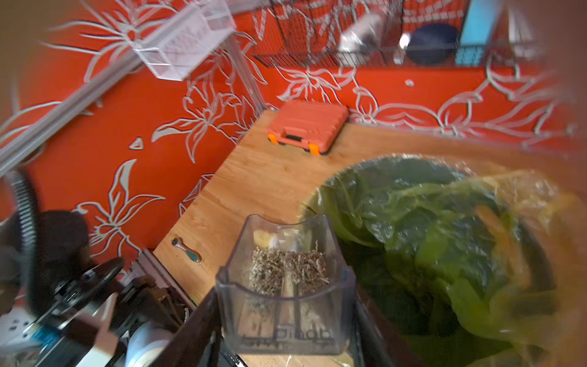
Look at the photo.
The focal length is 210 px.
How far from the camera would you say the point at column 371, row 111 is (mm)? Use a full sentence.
The range from the camera to the point at column 371, row 111 is 699 mm.
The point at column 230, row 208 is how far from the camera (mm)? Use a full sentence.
From where the picture was taken, the point at column 230, row 208 is about 713 mm away.
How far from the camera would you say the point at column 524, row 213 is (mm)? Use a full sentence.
The depth of the point at column 524, row 213 is 187 mm.
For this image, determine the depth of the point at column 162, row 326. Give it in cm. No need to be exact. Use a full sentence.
From the lens, the point at column 162, row 326 is about 26 cm away.
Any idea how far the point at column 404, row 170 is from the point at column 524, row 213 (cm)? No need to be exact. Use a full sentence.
distance from the point at column 404, row 170 to the point at column 524, row 213 is roughly 11 cm
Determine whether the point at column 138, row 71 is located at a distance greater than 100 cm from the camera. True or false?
False
